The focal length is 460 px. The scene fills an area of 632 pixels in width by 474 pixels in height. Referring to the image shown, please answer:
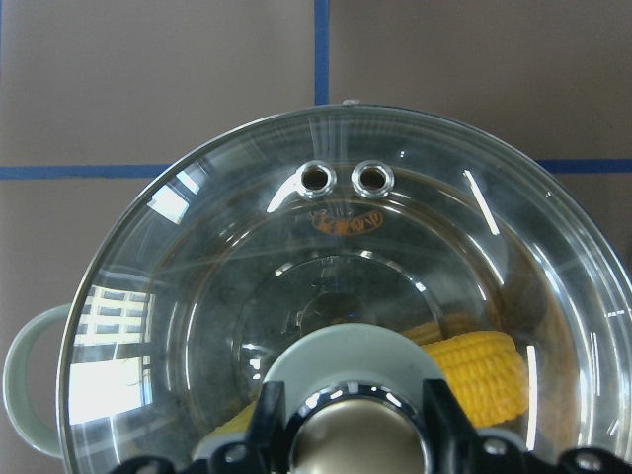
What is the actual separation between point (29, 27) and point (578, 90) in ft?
1.315

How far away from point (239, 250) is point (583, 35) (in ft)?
0.935

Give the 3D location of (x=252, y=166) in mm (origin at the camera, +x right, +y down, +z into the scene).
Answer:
(-34, -33, 223)

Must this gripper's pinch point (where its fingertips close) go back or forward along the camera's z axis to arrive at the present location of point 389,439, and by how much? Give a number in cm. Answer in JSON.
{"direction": "back", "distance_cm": 3.2}

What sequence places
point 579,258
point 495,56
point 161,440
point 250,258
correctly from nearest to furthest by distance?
point 579,258
point 161,440
point 250,258
point 495,56

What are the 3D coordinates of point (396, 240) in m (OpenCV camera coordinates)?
(0.044, 0.004, 0.267)

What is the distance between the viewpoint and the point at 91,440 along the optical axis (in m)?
0.194

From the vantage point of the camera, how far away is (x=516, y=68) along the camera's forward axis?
32.3 centimetres

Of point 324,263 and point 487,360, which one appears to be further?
point 324,263

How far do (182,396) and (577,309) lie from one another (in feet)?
0.645

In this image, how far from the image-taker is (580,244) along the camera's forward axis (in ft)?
0.615

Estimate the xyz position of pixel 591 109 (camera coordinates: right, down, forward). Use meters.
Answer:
(0.190, -0.088, 0.321)

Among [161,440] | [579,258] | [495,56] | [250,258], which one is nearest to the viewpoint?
[579,258]

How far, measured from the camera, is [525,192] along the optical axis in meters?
0.206

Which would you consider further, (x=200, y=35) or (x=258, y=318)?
(x=200, y=35)

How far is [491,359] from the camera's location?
22.5 cm

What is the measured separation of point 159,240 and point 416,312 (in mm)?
157

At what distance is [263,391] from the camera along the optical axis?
14.8 cm

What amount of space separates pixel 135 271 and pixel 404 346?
127 mm

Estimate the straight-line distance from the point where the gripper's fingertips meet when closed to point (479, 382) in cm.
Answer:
9.2

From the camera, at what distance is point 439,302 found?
27.5 centimetres

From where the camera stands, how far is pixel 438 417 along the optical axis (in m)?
0.131

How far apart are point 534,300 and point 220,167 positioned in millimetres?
162

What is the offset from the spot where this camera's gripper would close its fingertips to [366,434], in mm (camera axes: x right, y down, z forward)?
(2, -4, -32)

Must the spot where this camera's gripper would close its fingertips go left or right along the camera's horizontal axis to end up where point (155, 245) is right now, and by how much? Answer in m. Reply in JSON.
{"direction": "left", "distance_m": 0.088}

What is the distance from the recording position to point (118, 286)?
0.204m

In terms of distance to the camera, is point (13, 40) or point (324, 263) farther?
point (13, 40)
